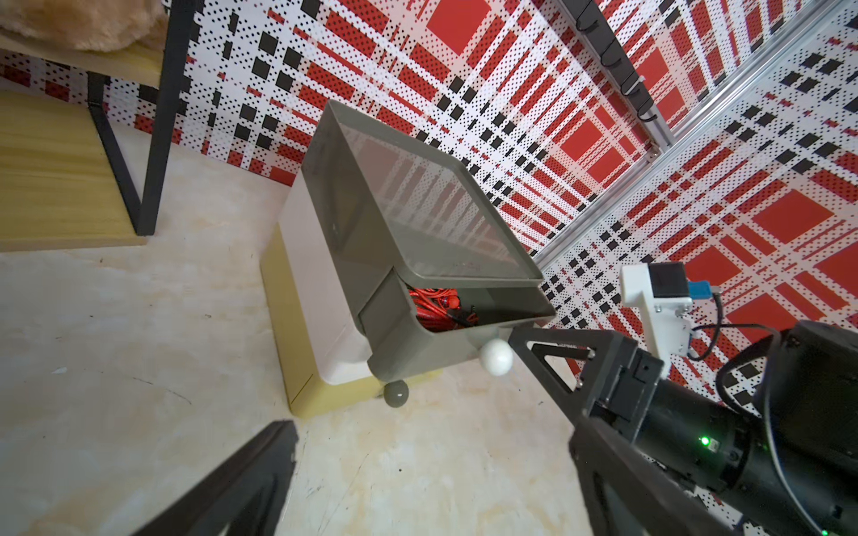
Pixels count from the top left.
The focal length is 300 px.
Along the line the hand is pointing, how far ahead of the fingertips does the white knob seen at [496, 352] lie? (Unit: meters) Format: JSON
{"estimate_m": 0.124}

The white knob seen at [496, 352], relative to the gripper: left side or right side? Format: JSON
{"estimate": "right"}

